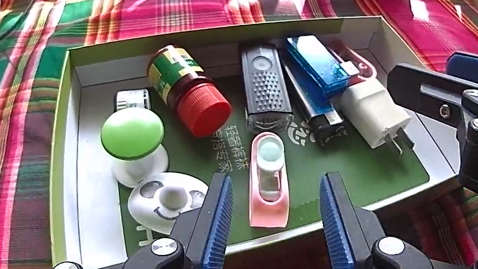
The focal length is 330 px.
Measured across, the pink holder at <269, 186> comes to 1.9 centimeters.
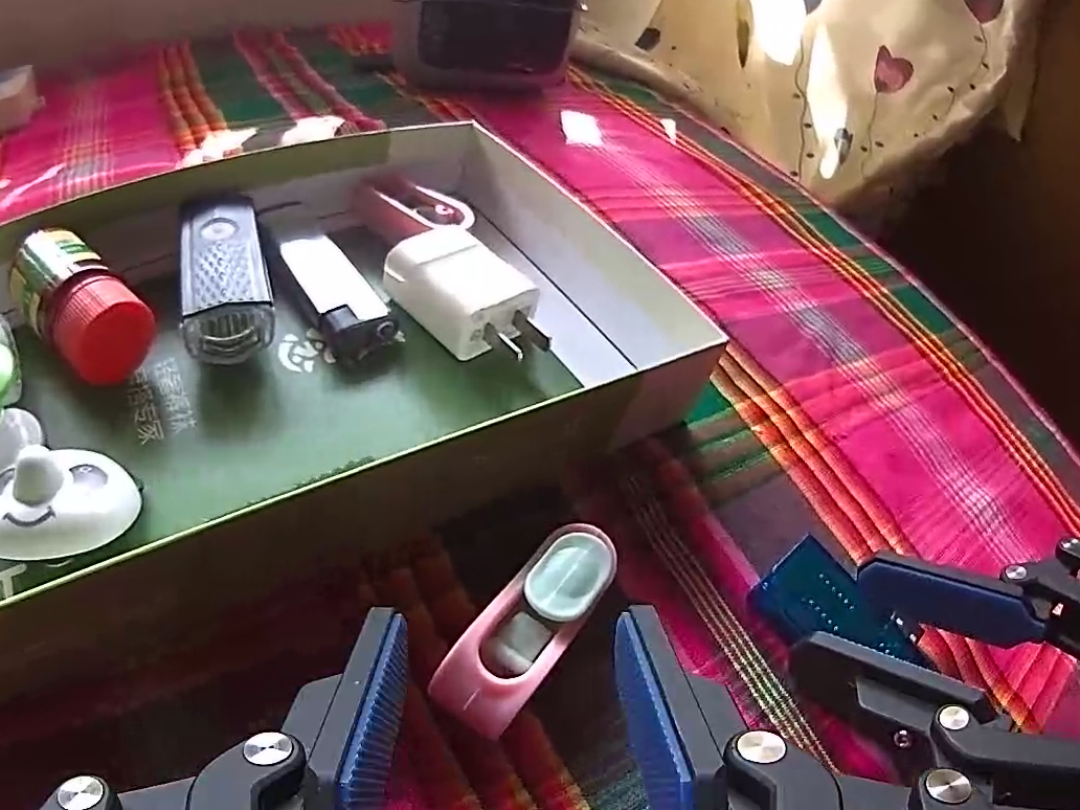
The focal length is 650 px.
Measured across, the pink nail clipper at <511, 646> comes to 1.8 centimeters.
